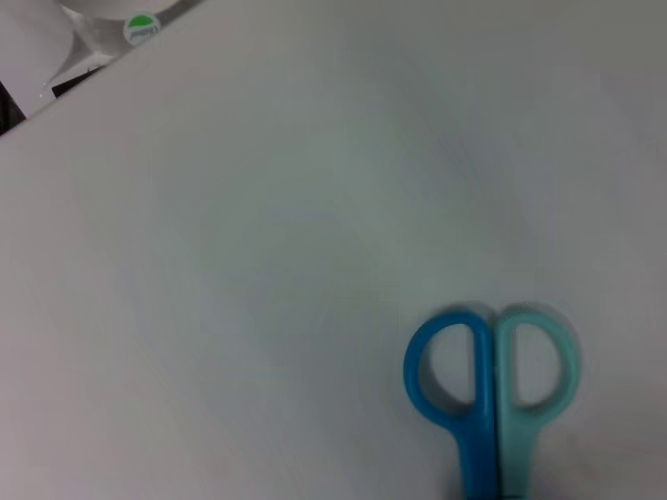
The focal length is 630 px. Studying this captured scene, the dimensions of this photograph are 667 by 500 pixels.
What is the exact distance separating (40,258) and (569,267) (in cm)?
15.9

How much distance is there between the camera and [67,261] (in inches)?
7.42

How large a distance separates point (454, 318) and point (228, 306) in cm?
6.8

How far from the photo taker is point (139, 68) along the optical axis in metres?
0.193

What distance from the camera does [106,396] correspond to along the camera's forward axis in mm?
187

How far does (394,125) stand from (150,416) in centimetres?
11.4

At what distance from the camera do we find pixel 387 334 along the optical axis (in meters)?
0.192

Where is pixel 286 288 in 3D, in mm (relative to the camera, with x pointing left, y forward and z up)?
(16, 191, -11)

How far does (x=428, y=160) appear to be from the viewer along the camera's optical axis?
195mm

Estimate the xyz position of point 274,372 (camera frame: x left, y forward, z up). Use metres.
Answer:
(0.020, 0.190, -0.036)

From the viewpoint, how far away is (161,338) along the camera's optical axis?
189 mm

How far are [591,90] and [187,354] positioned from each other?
5.84 inches

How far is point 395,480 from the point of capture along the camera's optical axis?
0.622 ft

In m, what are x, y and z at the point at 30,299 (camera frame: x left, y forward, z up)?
(0.091, 0.187, -0.014)

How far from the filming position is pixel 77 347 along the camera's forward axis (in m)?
0.187

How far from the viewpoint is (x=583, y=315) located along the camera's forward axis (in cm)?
19.5

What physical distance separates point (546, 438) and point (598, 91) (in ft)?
0.355
